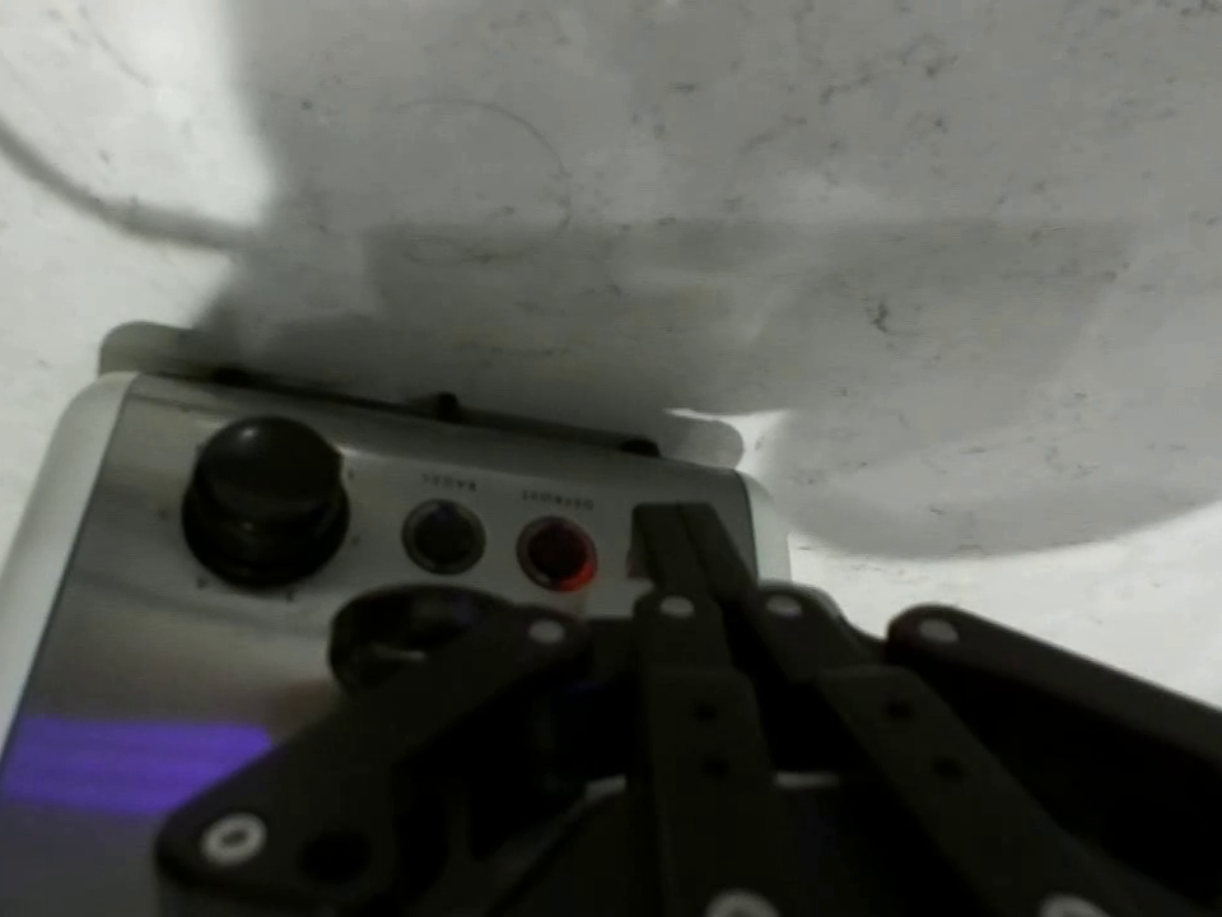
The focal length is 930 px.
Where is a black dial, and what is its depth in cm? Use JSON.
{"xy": [266, 497], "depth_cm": 15.9}
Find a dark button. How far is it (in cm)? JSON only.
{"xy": [442, 535], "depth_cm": 18.4}
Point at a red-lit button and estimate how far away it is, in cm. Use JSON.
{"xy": [558, 554], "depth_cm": 18.9}
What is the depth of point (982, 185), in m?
0.167
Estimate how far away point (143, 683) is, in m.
0.156
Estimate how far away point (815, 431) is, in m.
0.232
